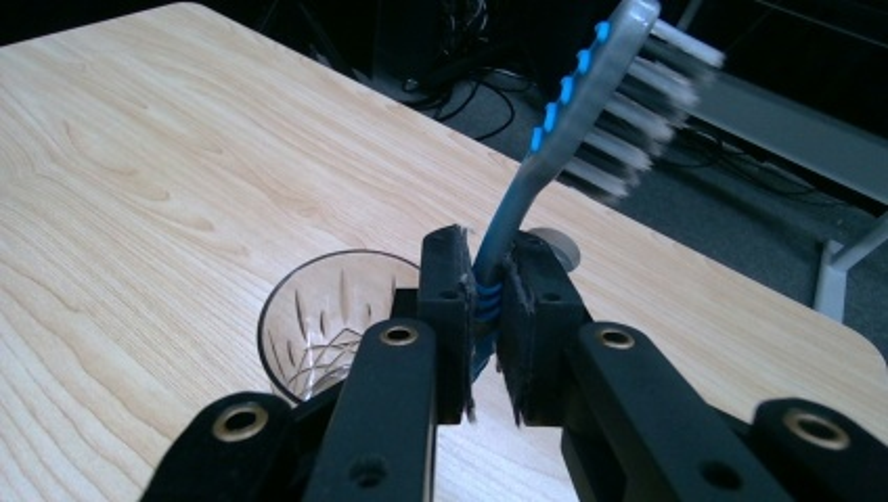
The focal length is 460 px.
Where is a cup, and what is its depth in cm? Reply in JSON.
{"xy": [331, 298], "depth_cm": 20.9}
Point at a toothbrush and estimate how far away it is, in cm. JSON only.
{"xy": [627, 99], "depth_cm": 7.6}
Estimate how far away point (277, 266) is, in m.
0.316
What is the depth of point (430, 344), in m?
0.071
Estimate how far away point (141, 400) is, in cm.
24.4
